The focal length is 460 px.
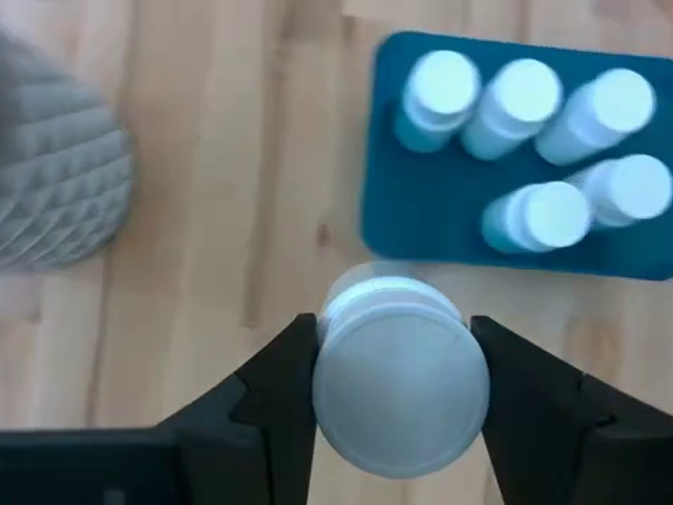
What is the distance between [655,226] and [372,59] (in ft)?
0.69

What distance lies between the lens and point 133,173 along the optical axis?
0.31 metres

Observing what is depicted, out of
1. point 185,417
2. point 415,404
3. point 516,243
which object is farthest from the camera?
point 516,243

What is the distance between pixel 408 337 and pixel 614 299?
285 mm

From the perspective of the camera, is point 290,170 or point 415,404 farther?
point 290,170

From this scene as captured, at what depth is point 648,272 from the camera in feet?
0.84

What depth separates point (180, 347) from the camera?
308 mm

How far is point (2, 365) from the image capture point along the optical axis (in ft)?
1.01

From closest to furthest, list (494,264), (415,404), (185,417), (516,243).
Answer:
1. (185,417)
2. (415,404)
3. (516,243)
4. (494,264)

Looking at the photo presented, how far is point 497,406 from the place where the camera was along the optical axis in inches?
3.38

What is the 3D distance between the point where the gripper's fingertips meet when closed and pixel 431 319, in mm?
22

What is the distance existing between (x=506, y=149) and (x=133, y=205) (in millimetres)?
249

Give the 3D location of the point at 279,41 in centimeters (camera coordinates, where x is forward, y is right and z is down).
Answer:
(31.8, -3.9, -14.7)

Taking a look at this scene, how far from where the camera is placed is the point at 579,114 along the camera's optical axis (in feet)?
0.83

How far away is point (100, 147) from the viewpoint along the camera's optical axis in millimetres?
264

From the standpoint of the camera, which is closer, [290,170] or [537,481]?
[537,481]

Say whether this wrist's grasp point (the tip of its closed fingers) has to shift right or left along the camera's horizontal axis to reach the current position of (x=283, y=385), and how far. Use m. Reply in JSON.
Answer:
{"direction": "left", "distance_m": 0.022}

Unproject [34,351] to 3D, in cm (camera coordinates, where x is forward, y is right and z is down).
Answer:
(30.8, -20.2, 6.6)

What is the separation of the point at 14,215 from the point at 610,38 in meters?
0.39

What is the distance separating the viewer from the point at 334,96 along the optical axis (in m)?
0.32

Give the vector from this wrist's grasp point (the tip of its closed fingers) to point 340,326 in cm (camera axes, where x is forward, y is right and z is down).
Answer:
(-1.8, -1.3, -0.5)

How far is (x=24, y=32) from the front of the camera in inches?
12.54

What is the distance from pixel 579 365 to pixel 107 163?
33.3 cm

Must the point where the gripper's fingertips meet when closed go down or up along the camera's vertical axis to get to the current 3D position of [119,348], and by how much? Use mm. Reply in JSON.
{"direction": "down", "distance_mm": 44}

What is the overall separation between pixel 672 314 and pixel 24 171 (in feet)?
1.30

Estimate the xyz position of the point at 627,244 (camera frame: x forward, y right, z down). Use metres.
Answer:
(0.289, 0.191, -0.005)
